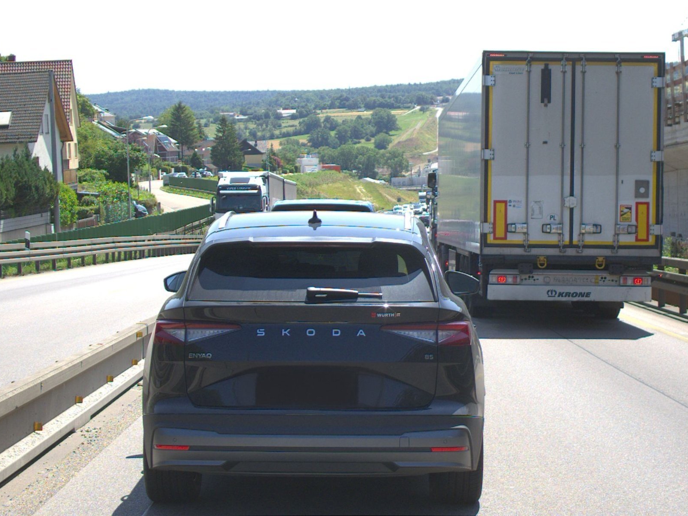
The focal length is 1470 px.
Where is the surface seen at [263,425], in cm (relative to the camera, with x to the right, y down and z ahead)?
(-38, 79, 694)

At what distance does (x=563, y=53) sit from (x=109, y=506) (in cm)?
1379

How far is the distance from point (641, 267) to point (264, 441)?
1433 centimetres

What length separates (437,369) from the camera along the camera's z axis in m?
6.98

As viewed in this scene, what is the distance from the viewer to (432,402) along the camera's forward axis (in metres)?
7.06

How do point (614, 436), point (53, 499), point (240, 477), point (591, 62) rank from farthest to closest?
point (591, 62), point (614, 436), point (53, 499), point (240, 477)

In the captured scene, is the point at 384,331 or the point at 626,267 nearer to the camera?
the point at 384,331

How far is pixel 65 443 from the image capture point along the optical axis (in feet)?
33.0

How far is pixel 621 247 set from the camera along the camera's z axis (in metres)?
20.6

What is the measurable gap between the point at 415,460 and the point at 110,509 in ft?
6.59

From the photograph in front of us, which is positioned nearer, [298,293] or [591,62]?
[298,293]

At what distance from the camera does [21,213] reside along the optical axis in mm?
75294

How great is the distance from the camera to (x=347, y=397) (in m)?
7.00

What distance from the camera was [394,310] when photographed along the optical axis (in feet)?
22.9

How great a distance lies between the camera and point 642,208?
2059 centimetres

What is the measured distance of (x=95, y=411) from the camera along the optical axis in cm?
1131

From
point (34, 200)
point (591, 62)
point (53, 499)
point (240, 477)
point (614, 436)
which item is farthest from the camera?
point (34, 200)

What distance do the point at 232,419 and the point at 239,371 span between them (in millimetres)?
251

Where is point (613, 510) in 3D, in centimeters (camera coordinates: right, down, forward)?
(150, 139, 817)

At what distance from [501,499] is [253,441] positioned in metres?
1.78

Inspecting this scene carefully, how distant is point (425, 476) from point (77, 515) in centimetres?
207

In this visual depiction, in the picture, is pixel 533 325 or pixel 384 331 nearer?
pixel 384 331

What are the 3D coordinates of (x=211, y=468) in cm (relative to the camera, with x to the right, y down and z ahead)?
(-63, 99, 701)
